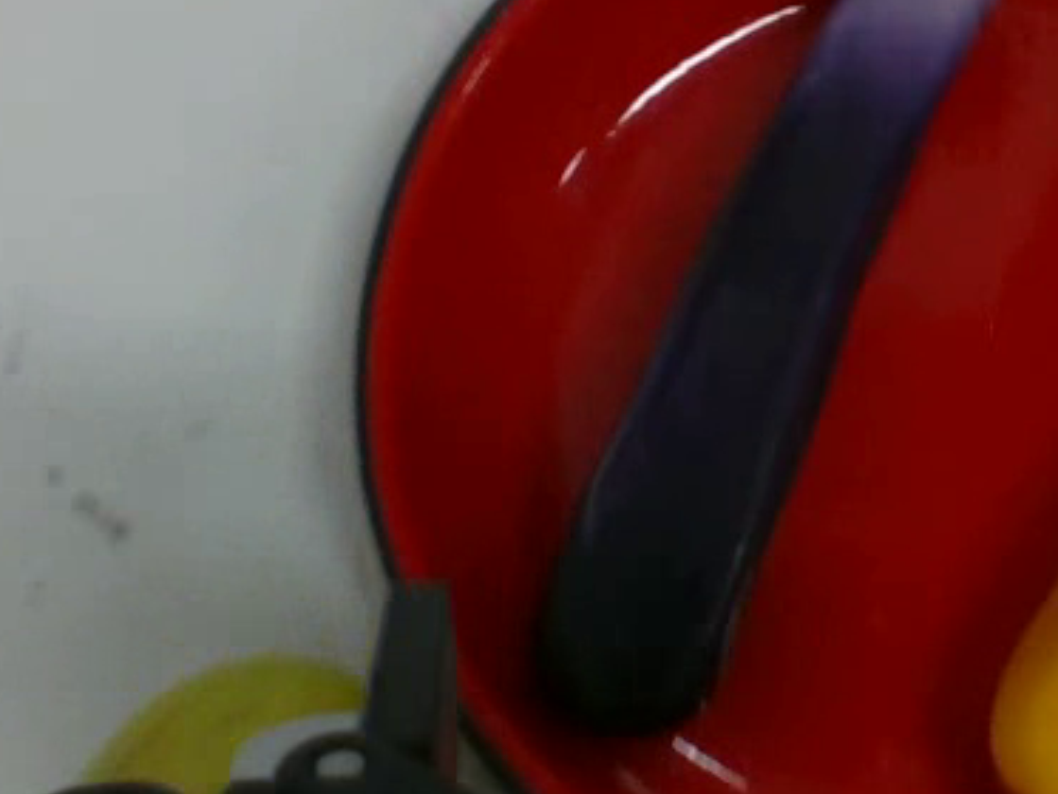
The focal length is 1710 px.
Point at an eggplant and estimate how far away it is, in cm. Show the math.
Location: (682, 497)
Edge pixels: (710, 233), (854, 292)
Span in the image = sqrt((854 - 710)**2 + (292 - 233)**2) = 156 px
Actual span ~ 3.0 cm
Depth = focal length * actual span / span in the image = 1710 * 3.0 / 156 = 32.9 cm
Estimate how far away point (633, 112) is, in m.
0.359
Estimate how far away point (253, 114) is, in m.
0.378
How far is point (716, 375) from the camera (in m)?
0.322
